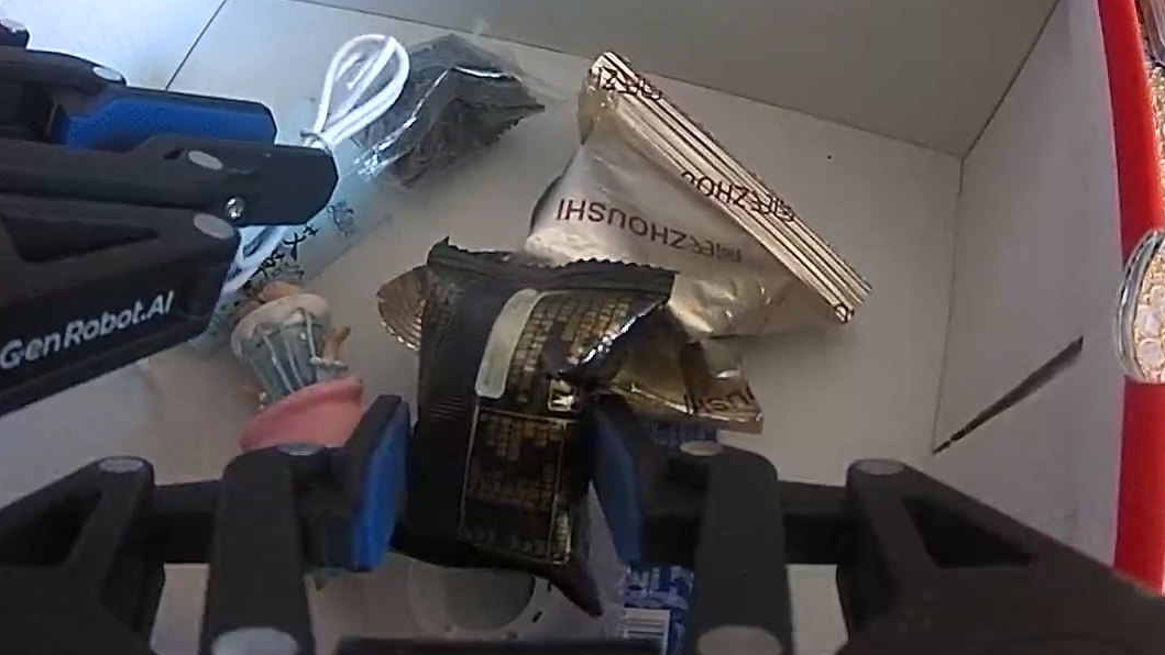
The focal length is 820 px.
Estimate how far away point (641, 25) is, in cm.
24.6
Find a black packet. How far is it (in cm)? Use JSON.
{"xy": [520, 342], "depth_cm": 14.5}
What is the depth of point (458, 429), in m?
0.141
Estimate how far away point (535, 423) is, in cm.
13.9
